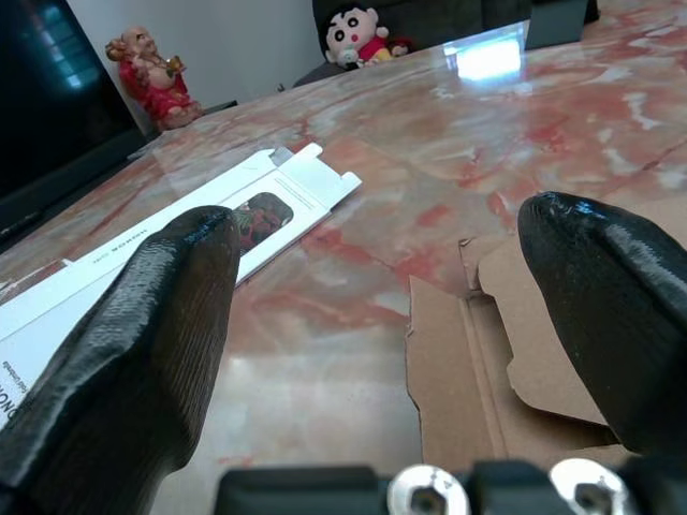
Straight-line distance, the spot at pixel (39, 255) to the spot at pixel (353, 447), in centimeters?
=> Straight line: 45.8 cm.
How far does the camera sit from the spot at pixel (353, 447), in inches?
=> I'd say 6.2 in.
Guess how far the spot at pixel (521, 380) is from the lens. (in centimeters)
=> Somewhere near 14.4 cm.
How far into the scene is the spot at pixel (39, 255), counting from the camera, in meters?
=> That's 0.468 m.
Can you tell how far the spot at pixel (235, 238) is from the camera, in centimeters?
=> Close to 9.7 cm.
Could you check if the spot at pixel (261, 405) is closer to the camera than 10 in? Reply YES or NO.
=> YES
